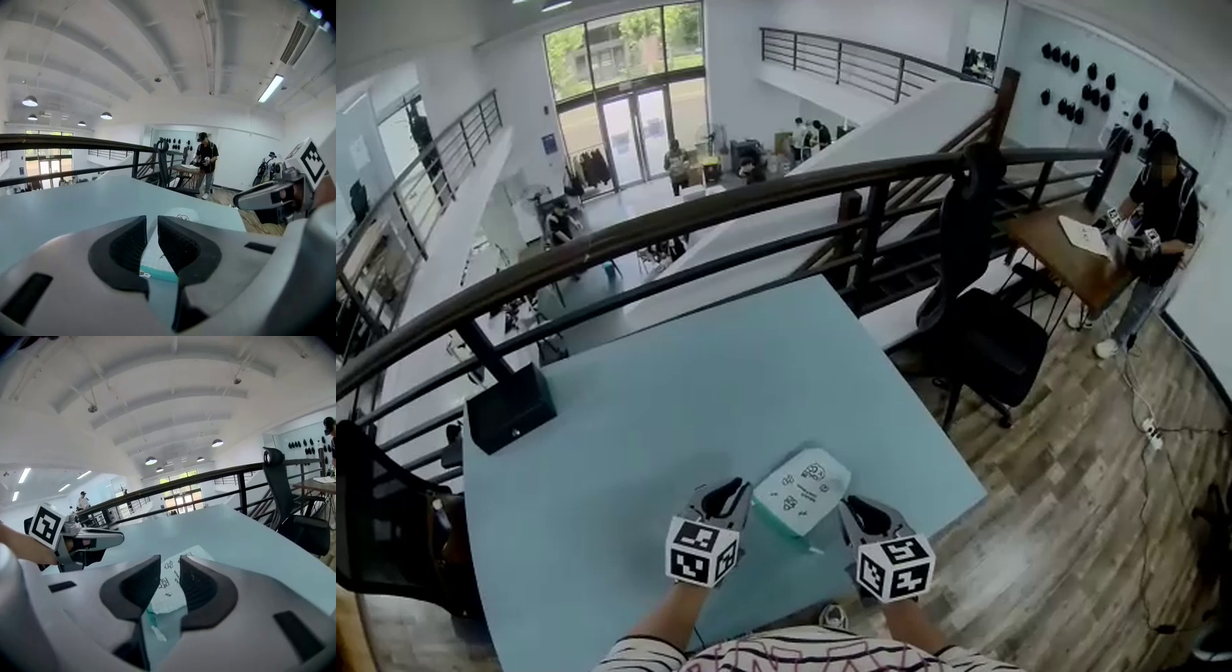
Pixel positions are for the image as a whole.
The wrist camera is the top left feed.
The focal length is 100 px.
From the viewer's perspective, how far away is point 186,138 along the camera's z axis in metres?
5.416

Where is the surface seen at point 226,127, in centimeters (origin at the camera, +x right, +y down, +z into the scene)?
(221.9, -148.3, 336.6)

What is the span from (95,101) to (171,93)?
12.714 ft

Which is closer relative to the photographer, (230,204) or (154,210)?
(154,210)

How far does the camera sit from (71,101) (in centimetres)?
308.5

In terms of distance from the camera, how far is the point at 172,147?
5.798 metres

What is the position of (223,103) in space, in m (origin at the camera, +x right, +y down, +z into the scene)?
(2.225, -2.455, 3.250)

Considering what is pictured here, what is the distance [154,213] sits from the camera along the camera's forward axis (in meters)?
0.370

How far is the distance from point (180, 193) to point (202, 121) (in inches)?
151.96

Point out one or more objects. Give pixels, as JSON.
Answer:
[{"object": "strip light", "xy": [272, 88]}]

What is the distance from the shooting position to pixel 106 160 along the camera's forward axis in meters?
5.389

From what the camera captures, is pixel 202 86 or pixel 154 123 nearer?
pixel 202 86

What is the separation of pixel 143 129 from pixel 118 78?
2579 millimetres

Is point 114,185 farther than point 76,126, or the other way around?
point 76,126

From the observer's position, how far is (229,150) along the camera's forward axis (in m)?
3.481

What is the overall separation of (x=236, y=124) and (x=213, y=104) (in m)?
1.182

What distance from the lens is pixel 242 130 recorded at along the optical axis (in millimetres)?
3169

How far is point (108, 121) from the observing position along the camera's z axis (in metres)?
5.320
